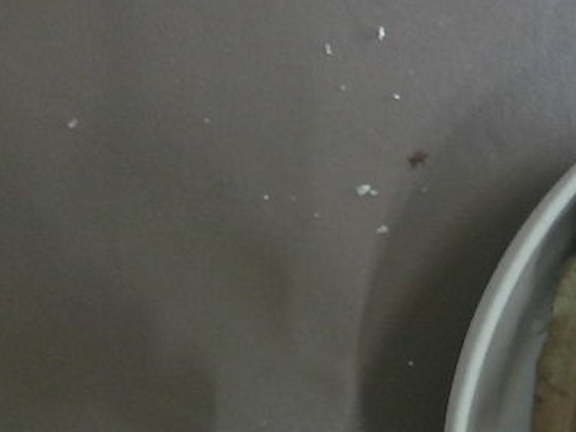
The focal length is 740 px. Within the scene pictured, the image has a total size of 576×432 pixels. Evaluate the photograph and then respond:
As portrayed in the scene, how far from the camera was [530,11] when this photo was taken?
0.190 meters

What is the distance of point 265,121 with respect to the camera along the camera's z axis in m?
0.174

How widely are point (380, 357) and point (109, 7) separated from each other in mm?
105

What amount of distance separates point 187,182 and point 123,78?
0.086ft

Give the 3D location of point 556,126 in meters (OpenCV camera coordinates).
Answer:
(0.073, -0.024, 0.196)

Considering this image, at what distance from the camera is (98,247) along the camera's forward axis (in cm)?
16.7

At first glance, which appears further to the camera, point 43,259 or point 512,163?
point 512,163

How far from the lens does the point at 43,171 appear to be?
16.2 cm

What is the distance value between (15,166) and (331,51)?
0.074m

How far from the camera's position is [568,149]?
198 millimetres

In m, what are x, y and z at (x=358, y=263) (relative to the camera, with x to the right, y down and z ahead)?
(0.018, 0.012, 0.185)

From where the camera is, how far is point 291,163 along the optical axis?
0.580ft

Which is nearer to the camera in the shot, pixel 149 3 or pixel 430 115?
pixel 149 3

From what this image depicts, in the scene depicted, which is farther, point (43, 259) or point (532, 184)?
point (532, 184)

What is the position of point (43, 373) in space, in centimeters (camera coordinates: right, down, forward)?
(-5.2, 3.4, 16.7)

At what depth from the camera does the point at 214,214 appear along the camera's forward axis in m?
0.173

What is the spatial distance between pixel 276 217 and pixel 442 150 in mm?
47

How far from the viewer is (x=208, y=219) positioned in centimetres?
17.3

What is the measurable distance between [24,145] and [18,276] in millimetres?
28

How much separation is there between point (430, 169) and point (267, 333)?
58 millimetres

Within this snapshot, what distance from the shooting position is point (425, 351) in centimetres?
19.4
